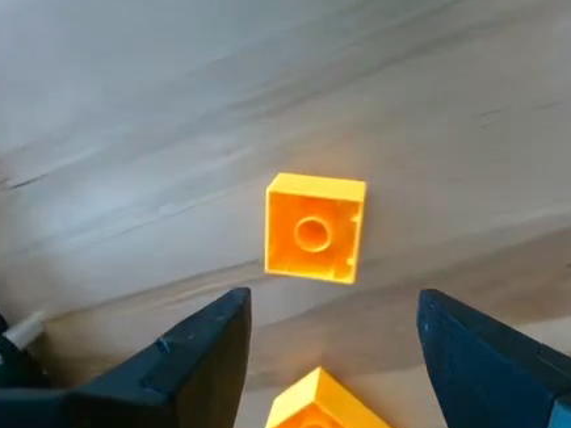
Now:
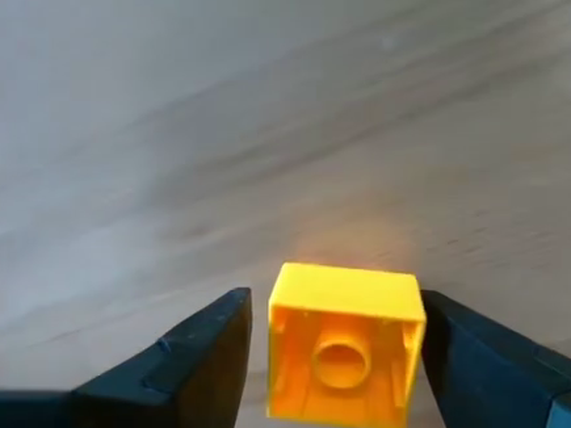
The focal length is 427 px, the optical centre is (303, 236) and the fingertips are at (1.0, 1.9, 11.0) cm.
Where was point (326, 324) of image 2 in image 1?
[303, 205]
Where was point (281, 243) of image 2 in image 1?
[281, 161]
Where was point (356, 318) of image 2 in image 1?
[323, 201]
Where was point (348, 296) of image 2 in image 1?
[320, 189]
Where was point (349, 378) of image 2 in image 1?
[319, 245]
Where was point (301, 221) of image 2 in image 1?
[294, 145]
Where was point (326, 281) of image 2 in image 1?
[307, 182]
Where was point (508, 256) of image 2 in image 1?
[430, 171]
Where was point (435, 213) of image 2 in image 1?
[382, 140]
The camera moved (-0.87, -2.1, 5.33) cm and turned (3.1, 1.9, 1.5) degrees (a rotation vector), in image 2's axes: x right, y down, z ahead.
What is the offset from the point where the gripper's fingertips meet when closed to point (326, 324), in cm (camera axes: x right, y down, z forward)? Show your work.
Match in image 1: (303, 205)
Lens distortion: small
With the camera's turn undone = (303, 205) rotated by (-3.1, -1.9, -1.5) degrees = (288, 228)
Disparity in y = 228 - 324 = -96 px
Pixels from centre = 228 - 236 = -8 px
Depth = (focal length * move down - pixels from centre * move ahead) / disparity = (427 * (-2.1) - (-8) * 5.33) / (-96) = (-896.7 - (-42.64)) / (-96) = -854.06 / (-96) = 8.9 cm
Right of the camera = (x - centre x) * depth / focal length = (326 - 303) * 8.9 / 427 = 0.5 cm
Down from the camera = (y - centre y) * depth / focal length = (324 - 236) * 8.9 / 427 = 1.8 cm
From the fingertips = (right, down, depth) - fingertips = (0.5, 1.8, 8.9) - (1.0, 1.9, 11.0) = (-0.5, -0.1, -2.1) cm
If I closed now, would that point be between the fingertips? yes
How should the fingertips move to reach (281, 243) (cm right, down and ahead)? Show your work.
Match in image 1: (281, 161)
Lens distortion: small
With the camera's turn undone = (281, 161) rotated by (-3.1, -1.9, -1.5) degrees = (265, 185)
Disparity in y = 185 - 243 = -58 px
Pixels from centre = 185 - 236 = -51 px
Depth = (focal length * move down - pixels from centre * move ahead) / disparity = (427 * (-2.1) - (-51) * 5.33) / (-58) = (-896.7 - (-271.83)) / (-58) = -624.87 / (-58) = 10.8 cm
Right of the camera = (x - centre x) * depth / focal length = (281 - 303) * 10.8 / 427 = -0.6 cm
Down from the camera = (y - centre y) * depth / focal length = (243 - 236) * 10.8 / 427 = 0.2 cm
From the fingertips = (right, down, depth) - fingertips = (-0.6, 0.2, 10.8) - (1.0, 1.9, 11.0) = (-1.6, -1.7, -0.2) cm
If I closed now, would that point be between the fingertips? maybe
